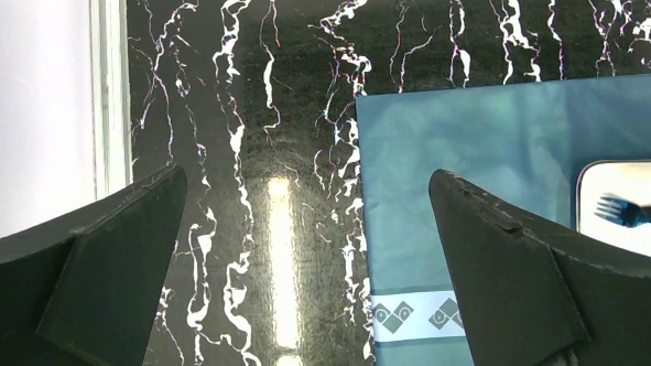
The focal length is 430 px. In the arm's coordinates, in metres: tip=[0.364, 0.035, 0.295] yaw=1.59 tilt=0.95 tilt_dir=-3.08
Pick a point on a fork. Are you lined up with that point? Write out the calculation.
Fork: pixel (624, 213)
Going straight down, the gripper lands at: (324, 166)
Offset right in the picture ≈ 0.282 m
Offset up in the picture ≈ -0.039 m
Picture right, in the arm's axes = (cos(yaw), sin(yaw)) = (cos(1.59), sin(1.59)) = (-0.019, 1.000)
Picture up, in the arm's axes = (-sin(yaw), cos(yaw)) = (-1.000, -0.019)
Move = offset right × picture right + offset up × picture up = 0.282 × (-0.019, 1.000) + (-0.039) × (-1.000, -0.019) = (0.034, 0.283) m
New position = tip + move = (0.364, 0.035) + (0.034, 0.283) = (0.398, 0.318) m
Length of the move = √(0.034² + 0.283²) = 0.285 m
Lined up (within 0.02 m)? 0.285 ≥ 0.02, so no
